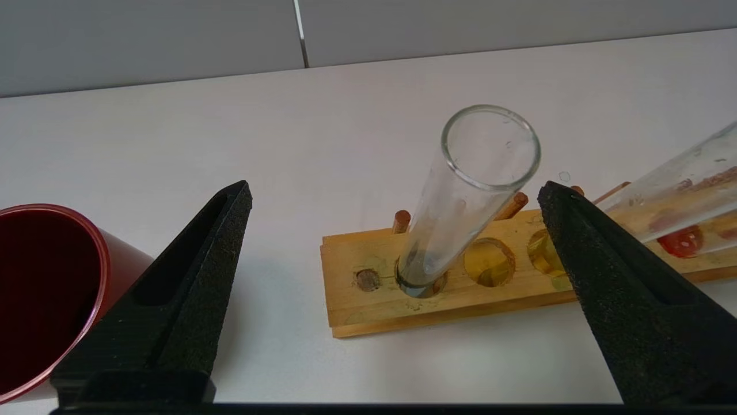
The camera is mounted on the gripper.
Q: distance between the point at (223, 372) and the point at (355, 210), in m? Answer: around 0.133 meters
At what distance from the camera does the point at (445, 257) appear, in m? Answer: around 0.109 meters
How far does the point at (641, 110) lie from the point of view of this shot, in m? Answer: around 0.312 meters
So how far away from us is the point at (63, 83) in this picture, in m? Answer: around 0.299 meters
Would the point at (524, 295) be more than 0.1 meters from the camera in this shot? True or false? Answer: true
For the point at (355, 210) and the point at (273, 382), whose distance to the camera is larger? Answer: the point at (355, 210)
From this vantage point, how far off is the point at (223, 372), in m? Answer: around 0.224 meters
